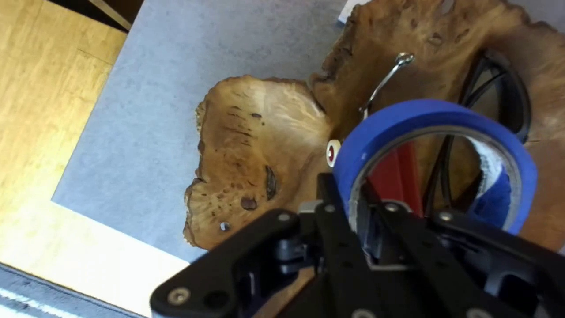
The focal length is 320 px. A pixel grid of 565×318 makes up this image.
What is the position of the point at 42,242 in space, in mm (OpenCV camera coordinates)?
(-811, 275, 1084)

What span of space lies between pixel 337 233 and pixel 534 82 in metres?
0.227

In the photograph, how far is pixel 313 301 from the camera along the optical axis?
8.4 centimetres

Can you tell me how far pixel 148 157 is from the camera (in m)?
0.268

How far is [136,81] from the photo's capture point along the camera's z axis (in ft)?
0.857

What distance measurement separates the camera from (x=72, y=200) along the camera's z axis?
268 mm

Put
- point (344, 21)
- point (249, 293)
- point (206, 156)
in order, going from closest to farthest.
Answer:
point (249, 293) → point (206, 156) → point (344, 21)

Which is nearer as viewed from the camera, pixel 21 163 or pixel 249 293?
pixel 249 293

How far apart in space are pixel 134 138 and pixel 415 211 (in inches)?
8.90

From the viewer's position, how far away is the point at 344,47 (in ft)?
0.719

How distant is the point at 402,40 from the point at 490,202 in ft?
0.418

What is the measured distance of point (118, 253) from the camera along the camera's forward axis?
3.638ft

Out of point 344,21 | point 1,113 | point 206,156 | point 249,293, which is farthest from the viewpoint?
point 1,113

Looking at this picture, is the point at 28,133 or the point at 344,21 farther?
the point at 28,133

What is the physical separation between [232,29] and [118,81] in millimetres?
101

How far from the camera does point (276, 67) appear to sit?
0.267 metres

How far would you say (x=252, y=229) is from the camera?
11.3 cm

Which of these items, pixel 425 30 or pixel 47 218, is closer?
pixel 425 30

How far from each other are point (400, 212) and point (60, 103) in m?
1.231

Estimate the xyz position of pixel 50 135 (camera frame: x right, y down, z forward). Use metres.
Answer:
(-0.772, -0.082, 1.067)

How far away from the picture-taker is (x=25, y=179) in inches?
42.28

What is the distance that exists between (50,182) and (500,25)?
1.274 meters

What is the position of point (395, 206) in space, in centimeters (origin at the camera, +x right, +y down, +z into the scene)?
(4.4, 1.8, 13.0)
